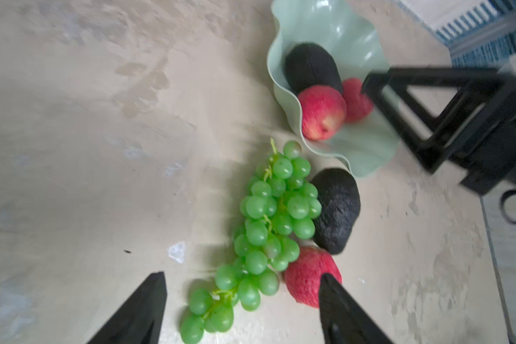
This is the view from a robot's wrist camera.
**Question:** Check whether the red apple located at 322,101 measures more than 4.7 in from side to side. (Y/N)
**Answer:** N

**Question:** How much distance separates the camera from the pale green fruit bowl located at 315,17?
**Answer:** 11.9 in

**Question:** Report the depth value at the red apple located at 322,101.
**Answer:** 9.4 in

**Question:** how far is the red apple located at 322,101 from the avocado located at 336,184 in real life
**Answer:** 3.3 in

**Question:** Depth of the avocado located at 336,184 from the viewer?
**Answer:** 9.6 in

